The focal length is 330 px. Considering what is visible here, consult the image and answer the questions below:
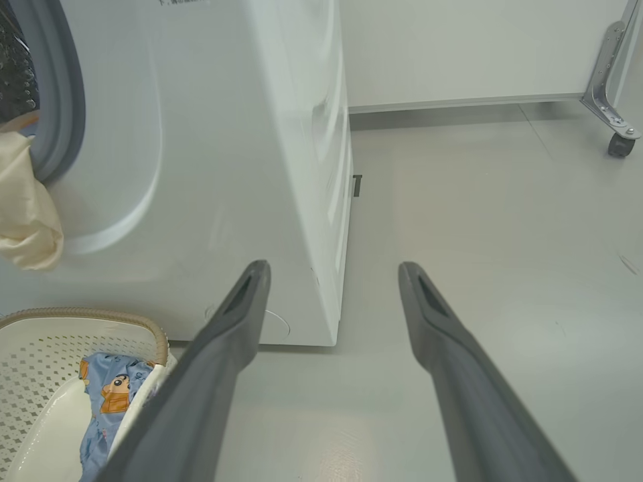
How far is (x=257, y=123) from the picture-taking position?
0.695 feet

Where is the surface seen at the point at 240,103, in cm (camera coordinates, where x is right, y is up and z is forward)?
(-5.0, 8.5, 20.3)

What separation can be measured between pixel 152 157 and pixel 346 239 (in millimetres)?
373

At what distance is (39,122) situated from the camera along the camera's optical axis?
238 millimetres

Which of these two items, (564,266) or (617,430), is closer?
(617,430)

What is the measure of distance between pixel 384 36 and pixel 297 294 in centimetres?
59.8

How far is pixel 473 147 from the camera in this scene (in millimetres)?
760

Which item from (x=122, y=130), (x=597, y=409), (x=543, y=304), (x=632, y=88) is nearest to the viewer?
(x=122, y=130)

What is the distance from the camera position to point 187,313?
1.315 ft

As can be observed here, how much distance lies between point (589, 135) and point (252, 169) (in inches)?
33.55

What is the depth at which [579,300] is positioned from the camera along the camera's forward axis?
1.510 ft

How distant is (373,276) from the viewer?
0.539 meters

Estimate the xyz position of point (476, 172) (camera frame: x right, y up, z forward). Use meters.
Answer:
(0.326, 0.145, 0.697)

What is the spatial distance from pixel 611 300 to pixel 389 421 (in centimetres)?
35.6

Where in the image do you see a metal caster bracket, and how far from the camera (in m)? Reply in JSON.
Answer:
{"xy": [613, 114], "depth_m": 0.692}

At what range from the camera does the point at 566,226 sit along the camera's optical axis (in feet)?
1.834

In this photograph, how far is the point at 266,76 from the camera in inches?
7.60

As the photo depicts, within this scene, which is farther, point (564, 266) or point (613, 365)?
point (564, 266)
